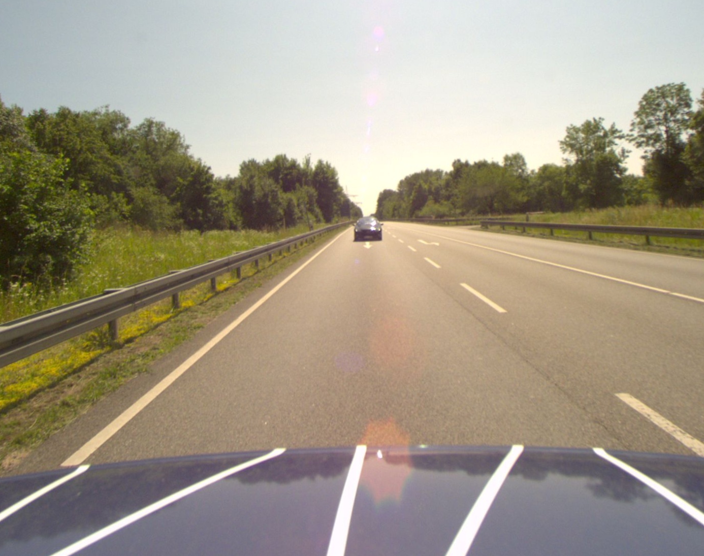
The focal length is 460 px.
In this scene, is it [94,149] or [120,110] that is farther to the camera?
[120,110]

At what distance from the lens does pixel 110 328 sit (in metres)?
5.37

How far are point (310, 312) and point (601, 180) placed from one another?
55.7 metres

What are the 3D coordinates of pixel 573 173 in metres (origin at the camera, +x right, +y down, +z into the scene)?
(35.42, -16.69, 71.48)

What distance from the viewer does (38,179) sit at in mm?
9636

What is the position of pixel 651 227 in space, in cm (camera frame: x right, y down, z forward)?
(1211, -210, 1830)

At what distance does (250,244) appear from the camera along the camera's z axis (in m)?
19.9

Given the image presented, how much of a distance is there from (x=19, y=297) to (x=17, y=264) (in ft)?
4.73

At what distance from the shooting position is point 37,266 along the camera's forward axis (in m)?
8.32

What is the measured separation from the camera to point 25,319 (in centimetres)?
760

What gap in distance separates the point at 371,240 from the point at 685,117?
3057cm

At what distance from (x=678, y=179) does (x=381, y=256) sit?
100ft

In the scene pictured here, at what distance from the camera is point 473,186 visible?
6181 centimetres

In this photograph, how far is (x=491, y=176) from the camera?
197 ft

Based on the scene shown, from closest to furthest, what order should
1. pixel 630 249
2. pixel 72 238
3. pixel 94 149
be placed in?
pixel 72 238
pixel 630 249
pixel 94 149

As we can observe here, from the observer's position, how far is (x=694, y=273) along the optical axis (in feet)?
35.0

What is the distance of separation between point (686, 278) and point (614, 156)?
166ft

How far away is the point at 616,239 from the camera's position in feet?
66.7

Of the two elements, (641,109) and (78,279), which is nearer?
(78,279)

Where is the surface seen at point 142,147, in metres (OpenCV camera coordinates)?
(-22.32, -14.05, 48.56)

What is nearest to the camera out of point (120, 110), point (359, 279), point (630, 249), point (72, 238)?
point (72, 238)

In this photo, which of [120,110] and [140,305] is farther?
[120,110]

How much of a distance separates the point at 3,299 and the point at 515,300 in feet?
29.5
